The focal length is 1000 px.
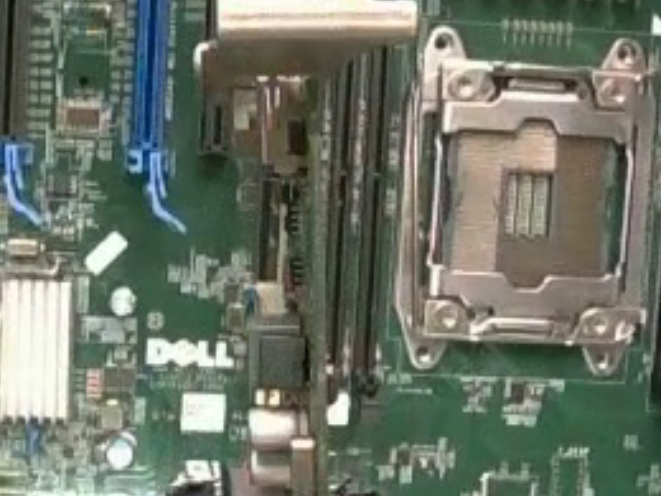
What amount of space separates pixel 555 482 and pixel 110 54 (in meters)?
0.188

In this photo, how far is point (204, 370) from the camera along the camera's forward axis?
0.300 meters

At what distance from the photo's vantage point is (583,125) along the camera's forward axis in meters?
0.306

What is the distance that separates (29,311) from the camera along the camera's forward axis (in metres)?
0.284

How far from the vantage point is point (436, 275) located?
12.01 inches

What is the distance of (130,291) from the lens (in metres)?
0.295

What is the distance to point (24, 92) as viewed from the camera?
0.282 m

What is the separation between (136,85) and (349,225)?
0.247 ft

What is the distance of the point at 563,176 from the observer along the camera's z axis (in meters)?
0.309

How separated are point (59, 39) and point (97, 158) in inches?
1.44

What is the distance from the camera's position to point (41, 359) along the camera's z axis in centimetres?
28.6

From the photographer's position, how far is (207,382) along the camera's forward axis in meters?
0.301

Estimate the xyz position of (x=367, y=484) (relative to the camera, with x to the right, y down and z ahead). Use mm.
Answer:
(11, 72, 310)

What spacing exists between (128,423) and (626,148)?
0.560 feet

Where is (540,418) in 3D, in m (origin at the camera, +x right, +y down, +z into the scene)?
(0.063, 0.052, 0.317)

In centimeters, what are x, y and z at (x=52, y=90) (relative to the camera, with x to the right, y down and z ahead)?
(-8.2, -4.6, 28.7)

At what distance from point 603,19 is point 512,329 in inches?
3.82
